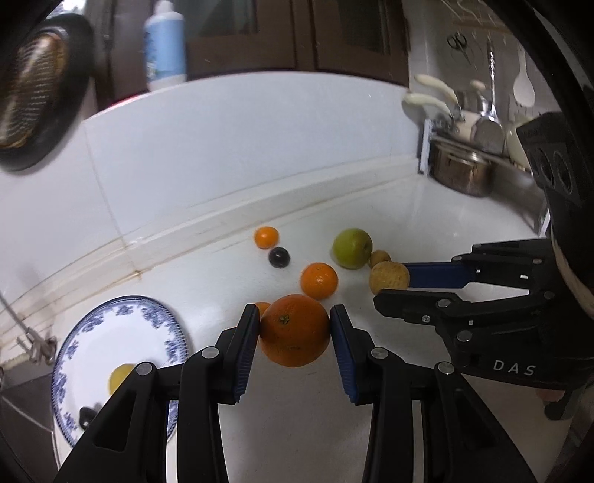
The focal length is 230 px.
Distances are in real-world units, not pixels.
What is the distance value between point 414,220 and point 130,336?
0.461 m

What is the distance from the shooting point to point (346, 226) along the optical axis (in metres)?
0.358

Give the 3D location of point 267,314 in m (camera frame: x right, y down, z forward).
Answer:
(-0.014, 0.033, 0.118)

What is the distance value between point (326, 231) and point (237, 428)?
289 millimetres

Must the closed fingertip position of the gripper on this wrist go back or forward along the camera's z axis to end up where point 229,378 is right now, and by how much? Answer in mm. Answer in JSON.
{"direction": "back", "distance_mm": 63}

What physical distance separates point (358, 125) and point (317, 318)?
0.421 m

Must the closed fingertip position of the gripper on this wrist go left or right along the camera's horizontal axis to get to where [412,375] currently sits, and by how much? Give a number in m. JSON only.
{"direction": "right", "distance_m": 0.043}

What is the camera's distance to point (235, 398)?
6.4 centimetres

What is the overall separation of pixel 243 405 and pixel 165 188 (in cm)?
28.6

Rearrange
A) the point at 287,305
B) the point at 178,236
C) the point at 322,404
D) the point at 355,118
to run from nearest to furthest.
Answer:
1. the point at 287,305
2. the point at 322,404
3. the point at 178,236
4. the point at 355,118

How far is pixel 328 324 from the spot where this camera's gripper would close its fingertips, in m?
0.023

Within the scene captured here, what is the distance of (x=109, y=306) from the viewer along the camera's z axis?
224 millimetres

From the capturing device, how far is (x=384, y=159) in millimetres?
481

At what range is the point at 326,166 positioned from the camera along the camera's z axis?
16.20 inches

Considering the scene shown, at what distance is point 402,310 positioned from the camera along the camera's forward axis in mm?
123

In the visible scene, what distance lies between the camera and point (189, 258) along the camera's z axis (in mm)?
318

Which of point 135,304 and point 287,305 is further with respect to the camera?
point 135,304

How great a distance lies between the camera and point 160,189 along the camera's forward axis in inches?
10.77

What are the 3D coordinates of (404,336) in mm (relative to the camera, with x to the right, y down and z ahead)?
(108, 82, 194)

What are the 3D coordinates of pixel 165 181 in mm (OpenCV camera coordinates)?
(-181, -100, 272)

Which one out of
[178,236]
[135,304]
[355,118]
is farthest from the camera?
[355,118]

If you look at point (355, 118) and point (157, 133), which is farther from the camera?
point (355, 118)

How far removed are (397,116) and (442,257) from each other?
370 millimetres

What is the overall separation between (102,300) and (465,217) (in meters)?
0.668

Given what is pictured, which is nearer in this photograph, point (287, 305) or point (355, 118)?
point (287, 305)

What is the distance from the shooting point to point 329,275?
0.231 m

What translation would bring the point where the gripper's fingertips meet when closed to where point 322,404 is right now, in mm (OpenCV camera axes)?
(23, 87, 22)
